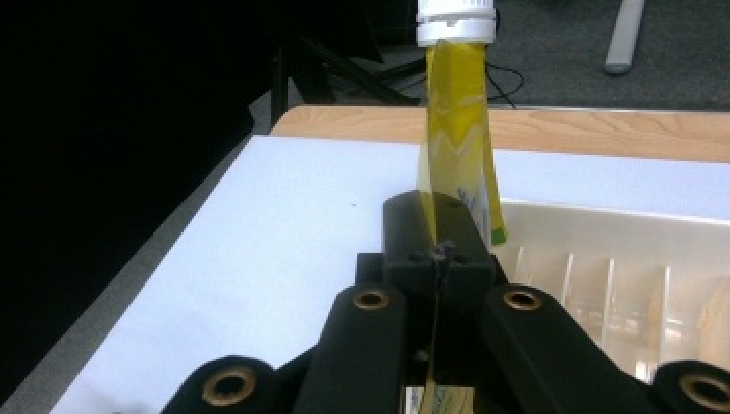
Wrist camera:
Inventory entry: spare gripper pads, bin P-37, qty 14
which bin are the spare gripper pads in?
Bin P-37

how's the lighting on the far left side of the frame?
Very dark, almost black

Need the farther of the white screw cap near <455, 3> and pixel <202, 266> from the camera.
Probably pixel <202, 266>.

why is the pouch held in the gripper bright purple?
It isn't purple, it's yellow.

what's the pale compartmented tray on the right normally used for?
It's normally used to hold and sort small items in separate sections.

